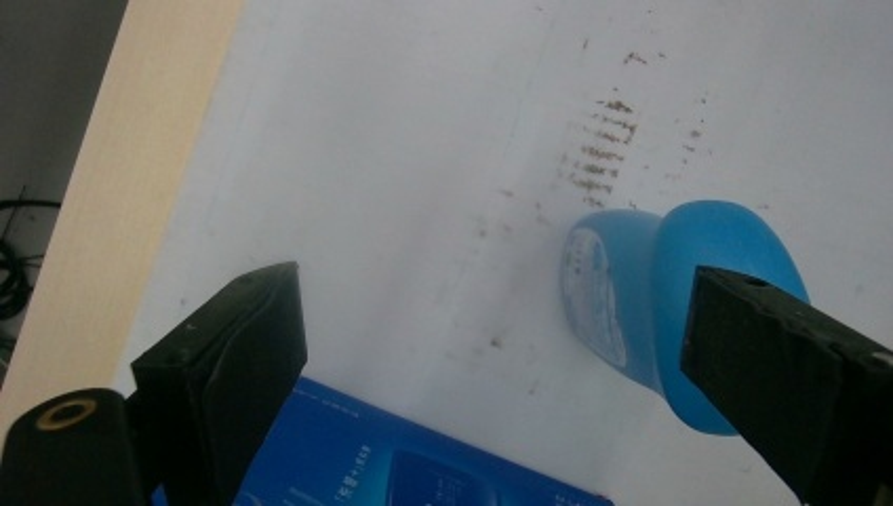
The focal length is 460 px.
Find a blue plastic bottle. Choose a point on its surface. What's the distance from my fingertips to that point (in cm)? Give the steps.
Where the fingertips would meet: pixel (486, 283), depth ≈ 11.4 cm
Blue plastic bottle: pixel (634, 254), depth ≈ 18.9 cm
Ahead = object depth − fingertip depth = 18.9 − 11.4 = 7.5 cm
Right of the fingertips ≈ 6.8 cm
Down from the fingertips ≈ -0.7 cm
Total distance = √(ahead² + right² + down²) = √(7.5² + 6.8² + (-0.7)²) = 10.1 cm
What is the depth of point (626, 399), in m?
0.317
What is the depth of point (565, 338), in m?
0.316
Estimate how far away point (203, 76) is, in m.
0.332
